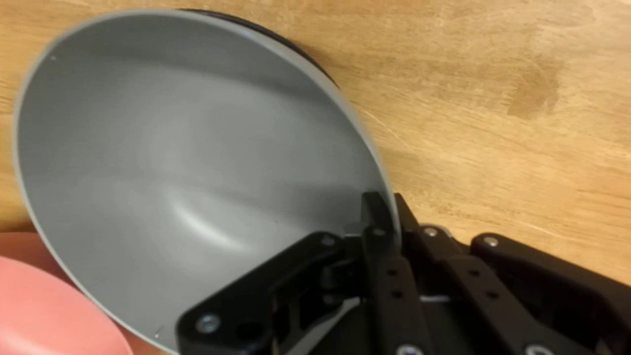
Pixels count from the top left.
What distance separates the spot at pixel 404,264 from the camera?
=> Around 10.1 centimeters.
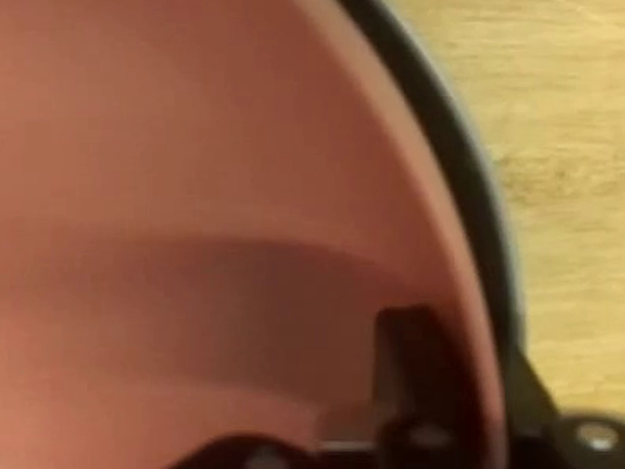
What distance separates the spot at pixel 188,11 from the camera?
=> Around 16.1 centimeters.
